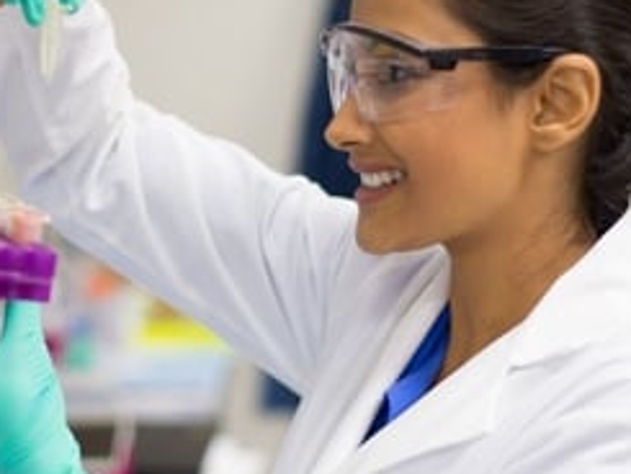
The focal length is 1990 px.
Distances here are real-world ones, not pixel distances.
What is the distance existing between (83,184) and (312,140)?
3030 mm

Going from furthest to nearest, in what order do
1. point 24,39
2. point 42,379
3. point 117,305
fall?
point 117,305 > point 24,39 > point 42,379

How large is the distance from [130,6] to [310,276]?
3.18 m

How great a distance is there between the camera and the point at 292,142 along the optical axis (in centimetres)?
512

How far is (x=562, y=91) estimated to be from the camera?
1678 millimetres

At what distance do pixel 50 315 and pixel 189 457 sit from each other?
678mm

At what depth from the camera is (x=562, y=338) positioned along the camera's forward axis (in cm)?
161

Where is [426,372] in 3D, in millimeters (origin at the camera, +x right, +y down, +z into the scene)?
(103, 126, 1853)

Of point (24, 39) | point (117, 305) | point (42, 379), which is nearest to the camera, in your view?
point (42, 379)

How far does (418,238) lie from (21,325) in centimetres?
35

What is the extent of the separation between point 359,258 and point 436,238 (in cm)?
30

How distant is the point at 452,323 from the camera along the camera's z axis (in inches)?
73.1

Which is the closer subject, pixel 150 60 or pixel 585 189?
pixel 585 189

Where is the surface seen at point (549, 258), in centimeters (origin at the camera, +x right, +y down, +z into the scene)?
(21, 2, 176)

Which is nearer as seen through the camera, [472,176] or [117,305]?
[472,176]

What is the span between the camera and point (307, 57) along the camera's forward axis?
5115 mm

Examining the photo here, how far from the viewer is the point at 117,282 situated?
194 inches

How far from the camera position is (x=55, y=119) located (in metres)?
1.97

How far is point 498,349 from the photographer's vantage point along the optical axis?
65.3 inches

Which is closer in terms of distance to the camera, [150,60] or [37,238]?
[37,238]

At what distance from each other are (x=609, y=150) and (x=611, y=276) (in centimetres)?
15

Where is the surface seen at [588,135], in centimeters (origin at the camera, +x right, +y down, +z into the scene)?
(24, -9, 175)

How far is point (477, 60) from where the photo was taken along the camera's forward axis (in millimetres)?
1644
